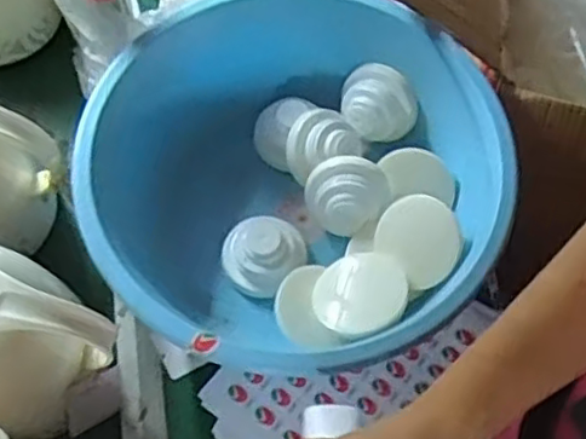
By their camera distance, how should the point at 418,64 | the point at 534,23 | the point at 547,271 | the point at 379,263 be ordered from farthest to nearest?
the point at 534,23 → the point at 418,64 → the point at 379,263 → the point at 547,271

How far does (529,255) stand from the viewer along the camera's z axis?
2.678 ft

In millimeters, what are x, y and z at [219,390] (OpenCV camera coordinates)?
(-67, 157, 703)

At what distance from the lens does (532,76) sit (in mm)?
967

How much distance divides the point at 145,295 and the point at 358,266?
0.633ft

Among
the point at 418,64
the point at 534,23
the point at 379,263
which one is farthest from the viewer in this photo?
the point at 534,23

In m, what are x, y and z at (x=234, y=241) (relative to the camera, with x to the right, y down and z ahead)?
(-0.056, 0.021, 0.740)

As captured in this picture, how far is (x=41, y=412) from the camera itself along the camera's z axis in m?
0.642

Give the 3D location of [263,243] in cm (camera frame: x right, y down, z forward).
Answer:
(-2.7, 2.3, 71.5)

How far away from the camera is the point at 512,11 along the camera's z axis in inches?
39.56

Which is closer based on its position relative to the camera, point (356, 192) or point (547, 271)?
point (547, 271)

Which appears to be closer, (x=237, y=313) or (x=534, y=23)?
(x=237, y=313)

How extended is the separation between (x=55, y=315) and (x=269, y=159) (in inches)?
12.14

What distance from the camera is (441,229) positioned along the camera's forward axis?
654 millimetres

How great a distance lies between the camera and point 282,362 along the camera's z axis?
0.581m

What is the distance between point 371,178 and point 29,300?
0.328 metres

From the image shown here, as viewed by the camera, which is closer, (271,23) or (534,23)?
(271,23)

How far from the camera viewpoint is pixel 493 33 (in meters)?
0.781

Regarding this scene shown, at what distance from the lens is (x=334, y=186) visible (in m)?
0.714

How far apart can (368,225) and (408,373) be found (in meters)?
0.146

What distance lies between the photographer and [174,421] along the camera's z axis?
697 mm

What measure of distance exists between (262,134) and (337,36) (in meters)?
0.129

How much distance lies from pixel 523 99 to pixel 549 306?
1.348 ft
